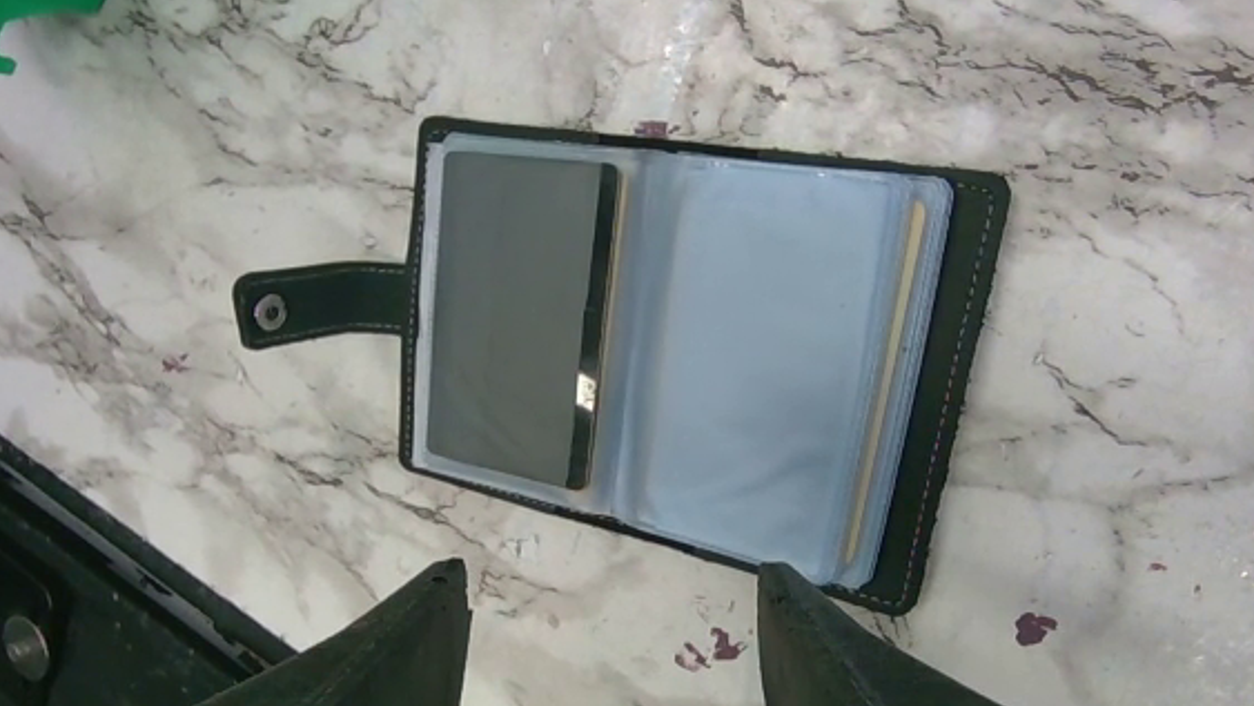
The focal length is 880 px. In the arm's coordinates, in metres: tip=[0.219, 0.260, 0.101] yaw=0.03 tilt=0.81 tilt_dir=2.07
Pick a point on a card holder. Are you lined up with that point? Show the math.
Card holder: pixel (698, 350)
Where the gripper would land, going straight down: (752, 501)
Offset right in the image ≈ -0.013 m
Offset up in the image ≈ 0.037 m
Image right, in the arm's axes = (cos(yaw), sin(yaw)) = (cos(0.03), sin(0.03)) = (1.000, 0.030)
Image up, in the arm's axes = (-sin(yaw), cos(yaw)) = (-0.030, 1.000)
Move = offset right · image right + offset up · image up = -0.013 · (1.000, 0.030) + 0.037 · (-0.030, 1.000) = (-0.014, 0.037) m
New position = tip + move = (0.219, 0.260) + (-0.014, 0.037) = (0.205, 0.297) m
Length of the move = √((-0.014)² + 0.037²) = 0.040 m
Lined up (within 0.02 m)? 0.040 ≥ 0.02, so no
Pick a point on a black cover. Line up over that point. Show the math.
Black cover: pixel (981, 194)
Where the gripper would land, going straight down: (752, 501)
Offset right in the image ≈ 0.050 m
Offset up in the image ≈ 0.071 m
Image right, in the arm's axes = (cos(yaw), sin(yaw)) = (cos(0.03), sin(0.03)) = (1.000, 0.030)
Image up, in the arm's axes = (-sin(yaw), cos(yaw)) = (-0.030, 1.000)
Move = offset right · image right + offset up · image up = 0.050 · (1.000, 0.030) + 0.071 · (-0.030, 1.000) = (0.048, 0.072) m
New position = tip + move = (0.219, 0.260) + (0.048, 0.072) = (0.267, 0.332) m
Length of the move = √(0.048² + 0.072²) = 0.087 m
Already lined up (within 0.02 m)? 0.087 ≥ 0.02, so no
